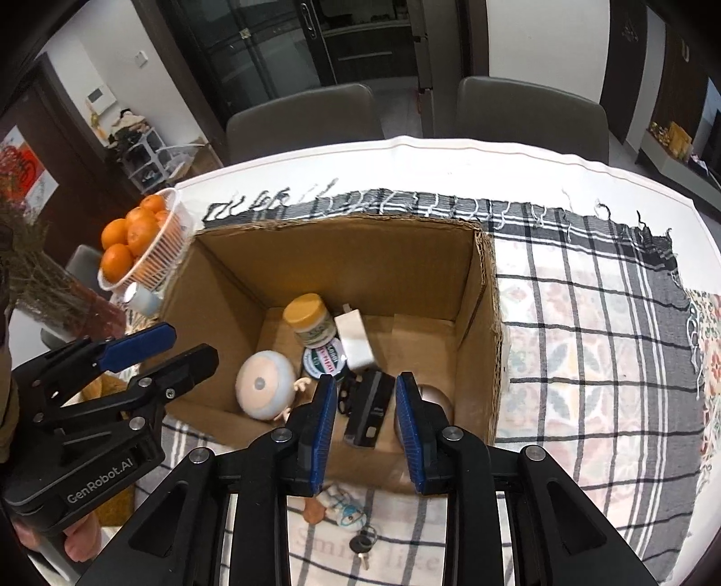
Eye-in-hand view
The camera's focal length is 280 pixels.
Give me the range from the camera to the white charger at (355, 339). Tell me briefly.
Depth: 24.1 cm.
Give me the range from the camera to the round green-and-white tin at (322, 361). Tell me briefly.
Depth: 26.6 cm.
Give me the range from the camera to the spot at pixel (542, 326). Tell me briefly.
Depth: 25.9 cm.
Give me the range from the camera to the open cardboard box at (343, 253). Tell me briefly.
Depth: 20.0 cm.
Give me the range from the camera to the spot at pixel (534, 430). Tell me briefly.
Depth: 21.5 cm.
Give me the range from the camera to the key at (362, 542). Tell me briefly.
Depth: 19.5 cm.
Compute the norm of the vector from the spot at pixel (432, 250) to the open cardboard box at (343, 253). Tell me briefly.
About 6.5 cm apart.
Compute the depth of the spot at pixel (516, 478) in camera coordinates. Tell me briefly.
Maybe 6.1 cm.
